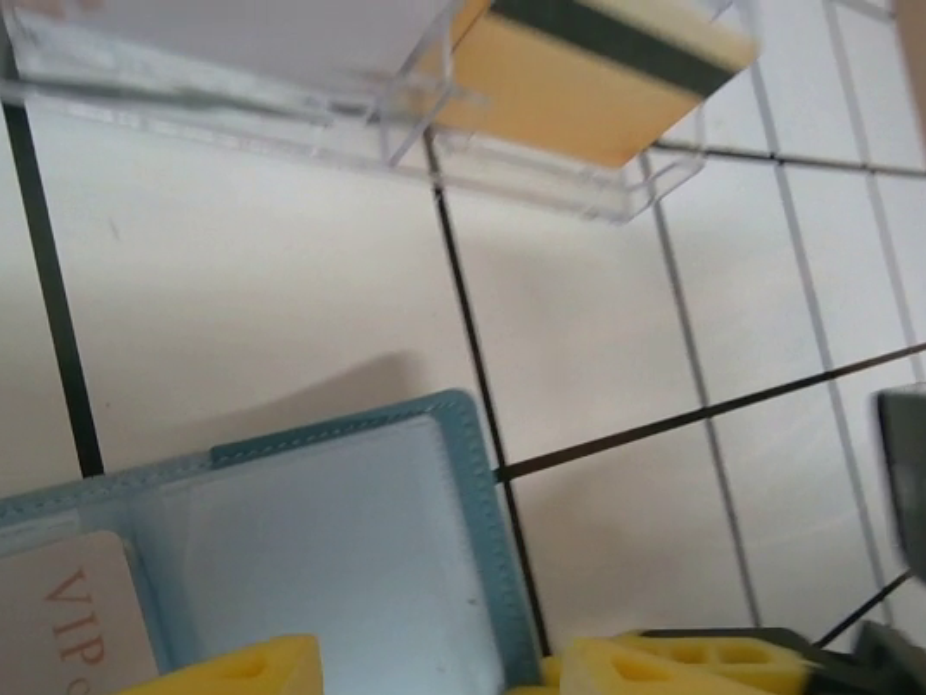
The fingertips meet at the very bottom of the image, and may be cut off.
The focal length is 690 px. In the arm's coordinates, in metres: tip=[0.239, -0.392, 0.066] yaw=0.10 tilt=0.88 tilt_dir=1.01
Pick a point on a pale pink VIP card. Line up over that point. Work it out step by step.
Pale pink VIP card: at (14, 638)
Spot straight below the gripper: (296, 634)
Offset right in the picture ~ -0.046 m
Offset up in the picture ~ 0.003 m
Picture right, in the arm's axes = (cos(yaw), sin(yaw)) = (cos(0.10), sin(0.10)) = (0.995, 0.100)
Picture up, in the arm's axes = (-sin(yaw), cos(yaw)) = (-0.100, 0.995)
Move = offset right * picture right + offset up * picture up = -0.046 * (0.995, 0.100) + 0.003 * (-0.100, 0.995) = (-0.046, -0.002) m
Goal = tip + move = (0.239, -0.392) + (-0.046, -0.002) = (0.193, -0.394) m
Distance to move = sqrt((-0.046)**2 + (-0.002)**2) = 0.046 m
Lined up to begin with (within 0.02 m)? 0.046 >= 0.02, so no
